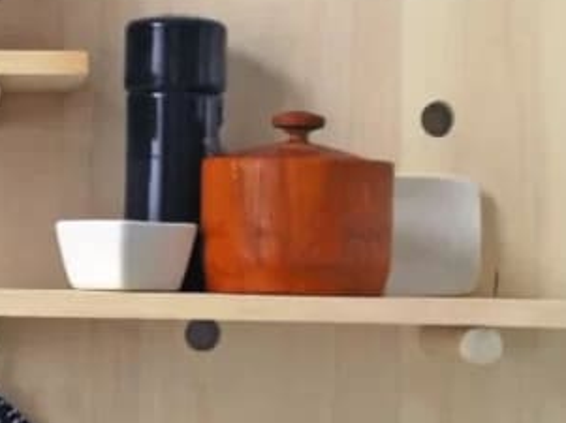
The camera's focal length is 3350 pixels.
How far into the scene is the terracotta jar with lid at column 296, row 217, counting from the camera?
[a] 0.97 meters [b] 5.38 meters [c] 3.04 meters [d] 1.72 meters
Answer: [d]
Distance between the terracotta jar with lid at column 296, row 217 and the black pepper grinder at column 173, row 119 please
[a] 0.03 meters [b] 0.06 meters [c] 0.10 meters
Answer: [c]
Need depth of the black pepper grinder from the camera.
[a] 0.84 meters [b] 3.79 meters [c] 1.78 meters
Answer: [c]
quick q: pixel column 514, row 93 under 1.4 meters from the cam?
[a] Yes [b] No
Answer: [b]
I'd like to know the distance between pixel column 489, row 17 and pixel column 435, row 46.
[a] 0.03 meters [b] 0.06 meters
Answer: [a]
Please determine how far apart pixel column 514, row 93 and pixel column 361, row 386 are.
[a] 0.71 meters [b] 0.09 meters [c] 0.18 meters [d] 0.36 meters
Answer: [c]
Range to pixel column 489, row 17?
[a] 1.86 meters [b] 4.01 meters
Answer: [a]
